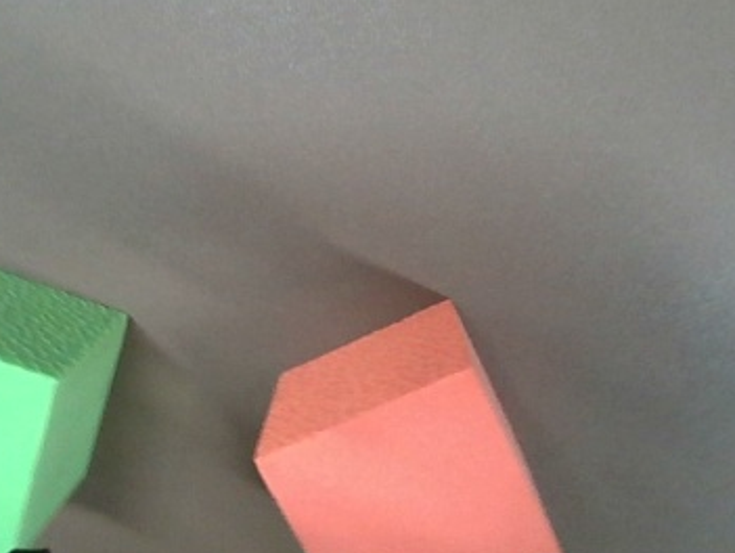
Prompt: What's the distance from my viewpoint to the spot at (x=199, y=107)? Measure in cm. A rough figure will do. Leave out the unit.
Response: 23

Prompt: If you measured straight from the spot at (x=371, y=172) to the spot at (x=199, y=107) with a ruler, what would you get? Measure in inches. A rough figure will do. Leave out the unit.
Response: 2

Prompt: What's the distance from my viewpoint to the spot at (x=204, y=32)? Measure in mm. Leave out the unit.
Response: 230

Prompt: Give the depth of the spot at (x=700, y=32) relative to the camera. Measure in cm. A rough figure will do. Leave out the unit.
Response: 23

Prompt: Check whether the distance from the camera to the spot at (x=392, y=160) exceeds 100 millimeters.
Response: Yes

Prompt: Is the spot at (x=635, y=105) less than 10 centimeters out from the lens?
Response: No

